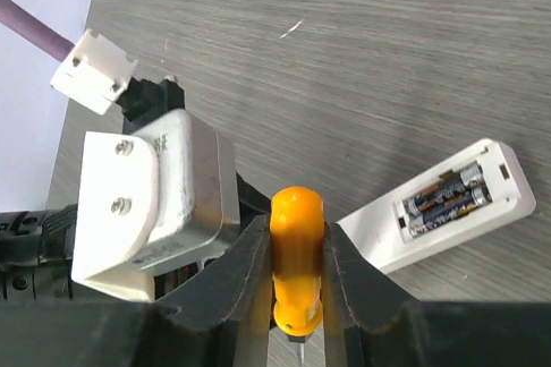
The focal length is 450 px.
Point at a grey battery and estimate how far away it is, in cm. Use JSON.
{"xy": [456, 186], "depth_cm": 21.3}
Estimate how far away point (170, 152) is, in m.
0.130
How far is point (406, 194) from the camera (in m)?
0.230
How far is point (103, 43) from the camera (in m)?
0.136
